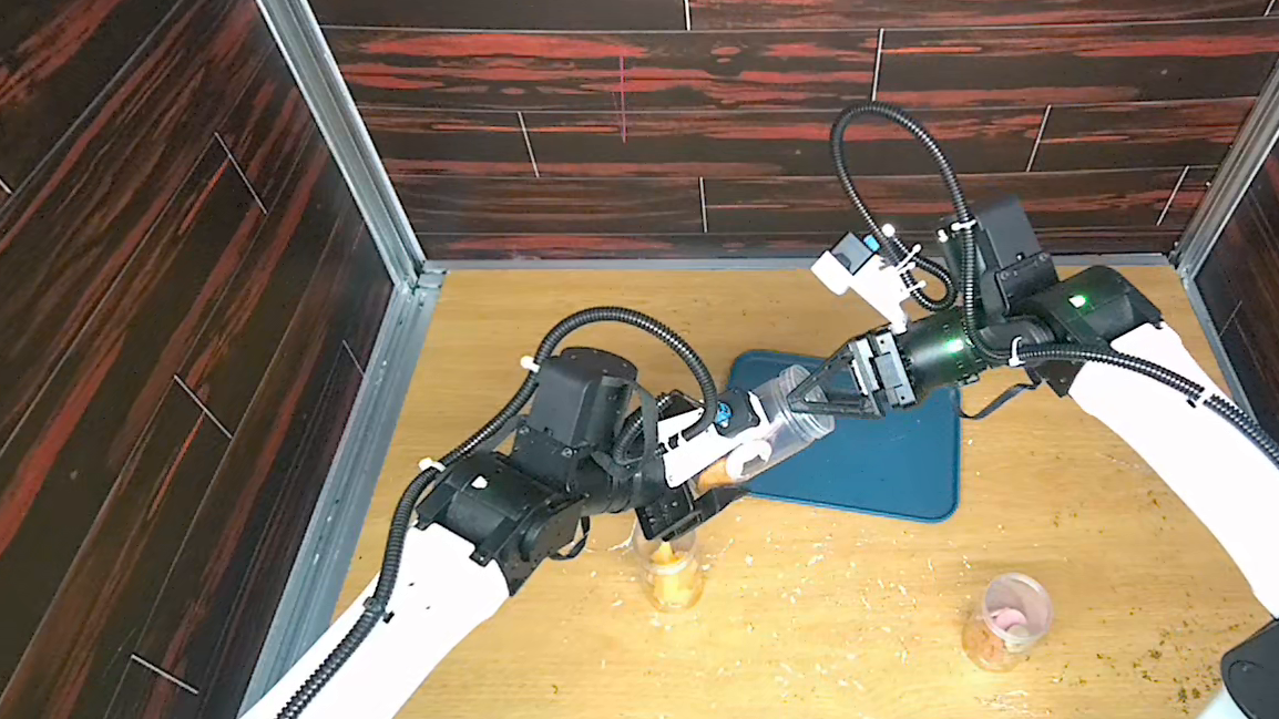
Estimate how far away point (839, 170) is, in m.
0.623
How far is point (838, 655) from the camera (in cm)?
86.3
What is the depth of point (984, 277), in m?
0.602
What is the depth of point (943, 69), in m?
0.981
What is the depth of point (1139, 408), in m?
0.502
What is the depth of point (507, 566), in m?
0.501
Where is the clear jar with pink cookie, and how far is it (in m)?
(1013, 622), 0.837 m
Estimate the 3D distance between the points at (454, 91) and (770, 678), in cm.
78.9
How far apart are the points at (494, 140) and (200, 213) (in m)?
0.369
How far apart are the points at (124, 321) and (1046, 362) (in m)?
0.765
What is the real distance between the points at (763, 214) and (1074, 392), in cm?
68.1
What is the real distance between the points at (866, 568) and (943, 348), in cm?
38.8
